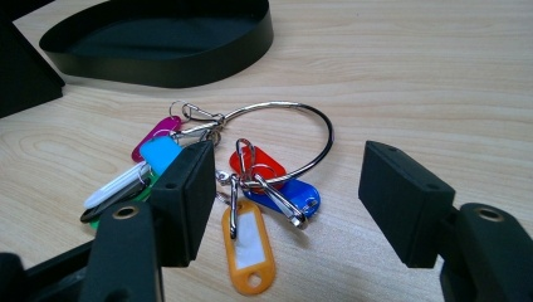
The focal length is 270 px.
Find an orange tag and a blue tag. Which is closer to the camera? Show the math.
Orange tag: at (249, 251), depth ≈ 13.3 cm
Blue tag: at (160, 149), depth ≈ 17.1 cm
Depths: 13.3 < 17.1
Closer to the camera: orange tag
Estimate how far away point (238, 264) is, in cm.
12.9
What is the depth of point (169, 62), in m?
0.23
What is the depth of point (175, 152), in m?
0.17
